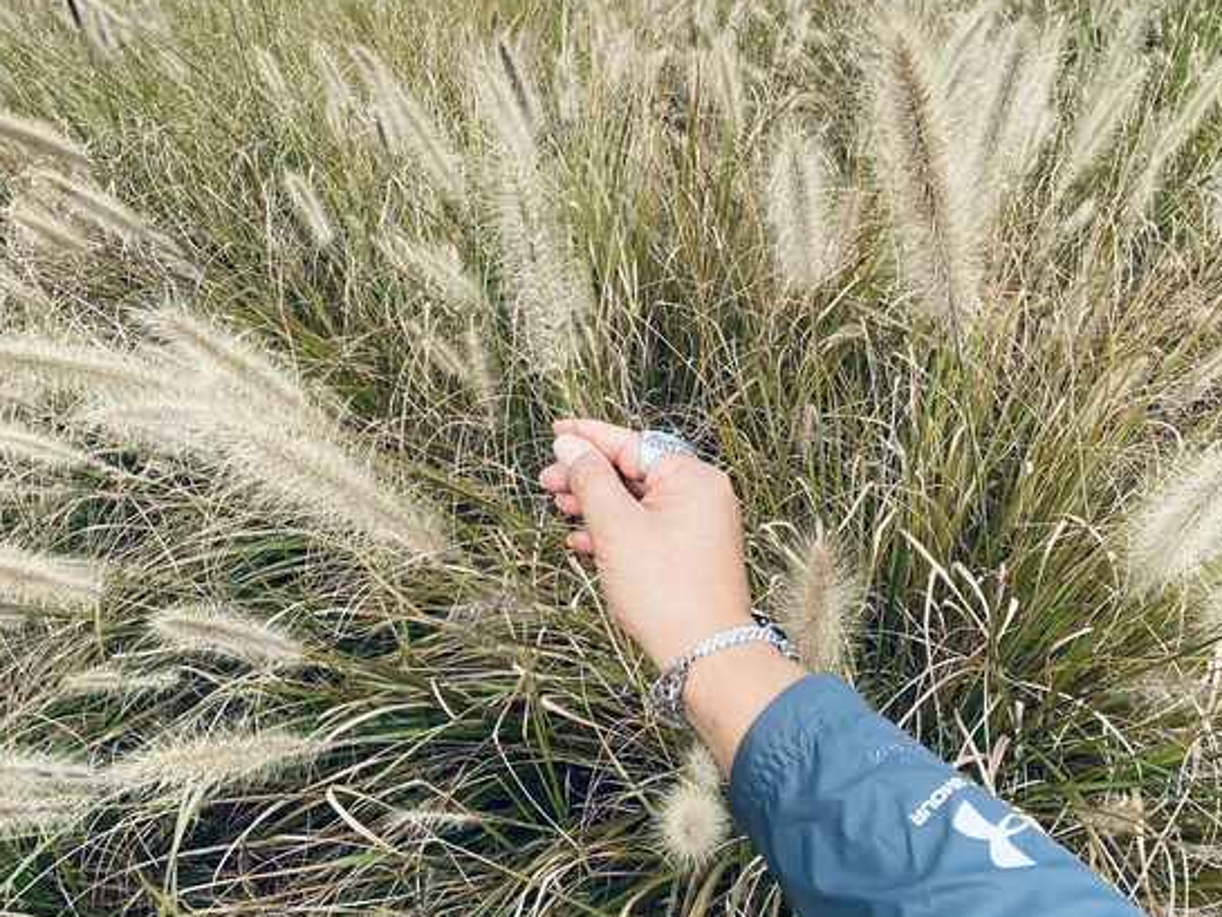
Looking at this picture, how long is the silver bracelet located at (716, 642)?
63 mm

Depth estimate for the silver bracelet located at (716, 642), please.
424 mm

